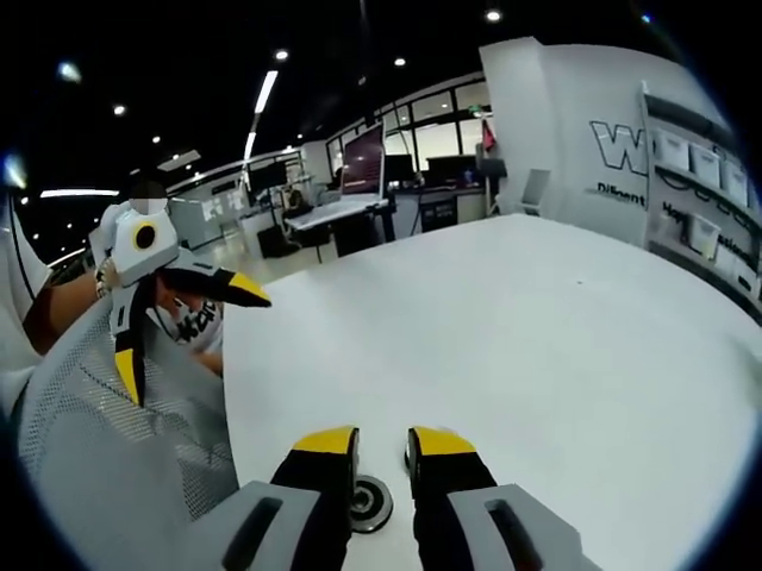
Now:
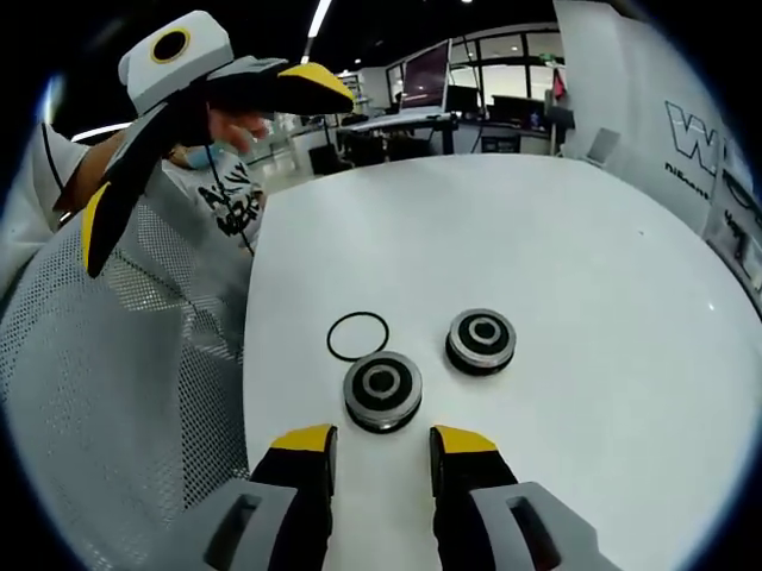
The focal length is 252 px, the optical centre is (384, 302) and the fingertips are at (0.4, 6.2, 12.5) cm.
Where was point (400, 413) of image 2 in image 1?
[379, 519]
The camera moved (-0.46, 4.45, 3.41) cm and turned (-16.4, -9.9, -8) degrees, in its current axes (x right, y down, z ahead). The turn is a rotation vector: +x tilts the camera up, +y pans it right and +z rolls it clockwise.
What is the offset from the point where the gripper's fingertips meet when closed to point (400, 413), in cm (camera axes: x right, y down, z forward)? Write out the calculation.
Same point in image 1: (379, 519)
Lens distortion: too large to triangulate
Depth ≈ 11.5 cm
Right of the camera ≈ 0.8 cm
Down from the camera ≈ 5.5 cm
From the fingertips = (right, down, depth) − fingertips = (0.8, 5.5, 11.5) − (0.4, 6.2, 12.5) = (0.4, -0.7, -1.0) cm
If I closed now, would that point be between the fingertips? yes
